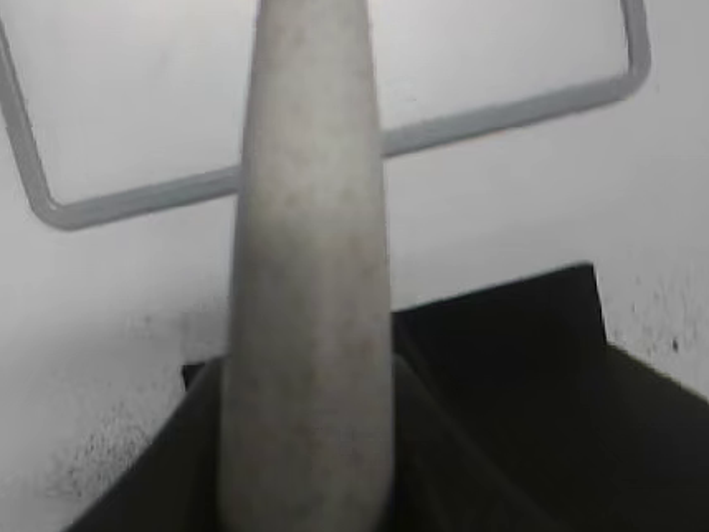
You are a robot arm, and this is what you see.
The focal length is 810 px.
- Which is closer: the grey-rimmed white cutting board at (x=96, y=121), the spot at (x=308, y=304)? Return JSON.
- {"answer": "spot at (x=308, y=304)"}
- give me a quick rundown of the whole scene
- A long, pale, blurry rod-like object runs down the middle of the view over a whitish surface. Behind it is a grey outline with rounded corners, and a black angular shape fills much of the lower part. Dark specks are scattered on the surface near the black shape.
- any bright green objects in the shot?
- No
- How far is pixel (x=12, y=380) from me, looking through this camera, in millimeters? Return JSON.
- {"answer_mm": 285}
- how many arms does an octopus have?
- An octopus has eight arms.
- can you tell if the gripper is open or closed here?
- Can't tell from this view
